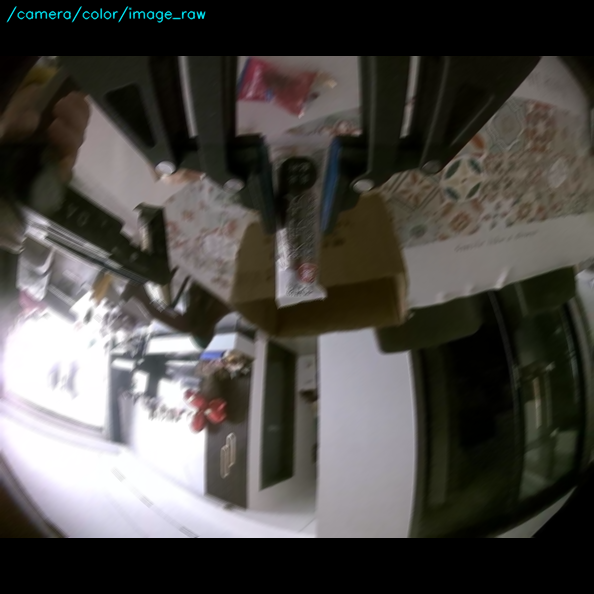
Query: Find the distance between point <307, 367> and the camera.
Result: roughly 350.3 cm
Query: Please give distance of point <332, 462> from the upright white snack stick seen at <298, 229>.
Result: roughly 146.6 cm
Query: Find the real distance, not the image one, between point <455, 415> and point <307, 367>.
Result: roughly 265.8 cm
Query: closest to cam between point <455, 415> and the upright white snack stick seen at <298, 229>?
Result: the upright white snack stick seen at <298, 229>
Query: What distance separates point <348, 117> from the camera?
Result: roughly 21.3 cm
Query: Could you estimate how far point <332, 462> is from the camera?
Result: roughly 106.4 cm
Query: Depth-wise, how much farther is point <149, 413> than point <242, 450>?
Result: roughly 73.4 cm
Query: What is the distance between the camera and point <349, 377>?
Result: roughly 132.4 cm
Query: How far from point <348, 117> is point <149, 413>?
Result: roughly 423.3 cm
